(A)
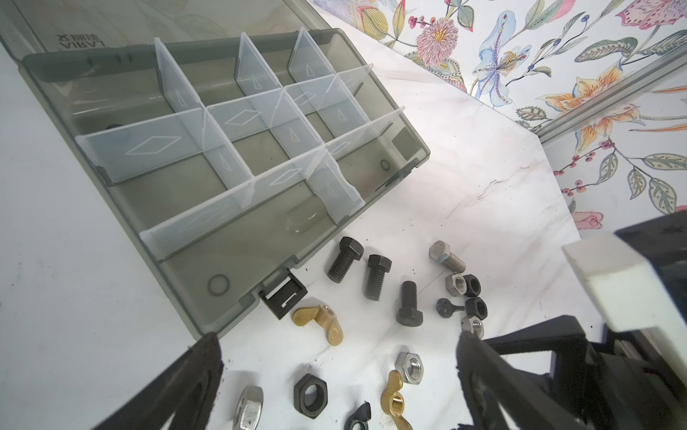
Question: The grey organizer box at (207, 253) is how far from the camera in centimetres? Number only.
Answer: 19.3

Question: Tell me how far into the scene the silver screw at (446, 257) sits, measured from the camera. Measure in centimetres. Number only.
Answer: 29.8

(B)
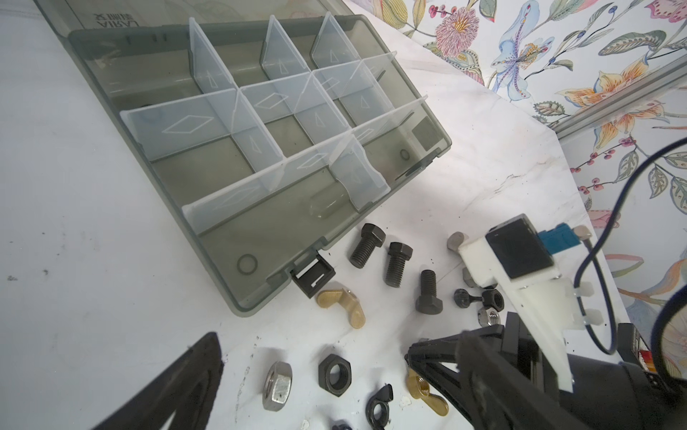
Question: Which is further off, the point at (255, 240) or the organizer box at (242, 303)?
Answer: point at (255, 240)

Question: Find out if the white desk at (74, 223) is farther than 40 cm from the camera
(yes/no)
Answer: No.

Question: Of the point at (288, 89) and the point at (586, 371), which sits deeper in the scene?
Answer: point at (288, 89)

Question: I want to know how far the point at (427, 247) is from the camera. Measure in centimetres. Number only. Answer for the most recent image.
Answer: 29.4

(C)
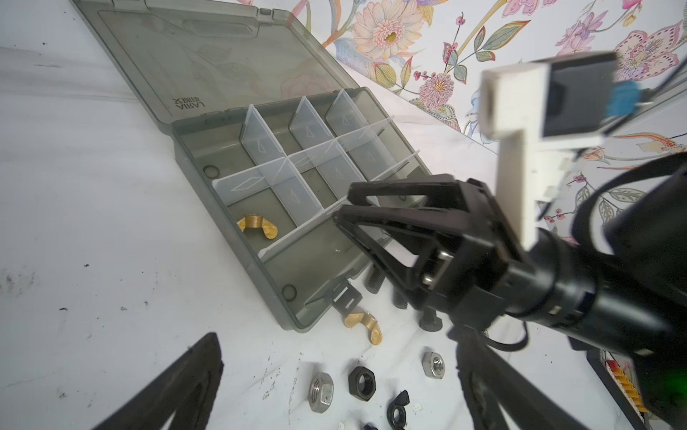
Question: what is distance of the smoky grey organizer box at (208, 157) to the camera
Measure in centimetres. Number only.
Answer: 25.5

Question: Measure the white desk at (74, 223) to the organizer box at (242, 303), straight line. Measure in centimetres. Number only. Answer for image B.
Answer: 12.3

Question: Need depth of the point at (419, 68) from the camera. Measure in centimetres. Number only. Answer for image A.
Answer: 48.7

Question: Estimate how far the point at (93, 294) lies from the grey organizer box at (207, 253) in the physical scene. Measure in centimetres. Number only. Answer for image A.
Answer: 6.8

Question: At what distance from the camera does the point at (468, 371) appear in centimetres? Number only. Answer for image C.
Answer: 8.7

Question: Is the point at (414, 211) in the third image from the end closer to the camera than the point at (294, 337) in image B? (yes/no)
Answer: No.

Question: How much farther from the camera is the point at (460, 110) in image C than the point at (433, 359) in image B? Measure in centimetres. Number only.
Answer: 44.6

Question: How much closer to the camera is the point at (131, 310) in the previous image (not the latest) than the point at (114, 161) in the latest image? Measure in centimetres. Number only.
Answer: 5.7

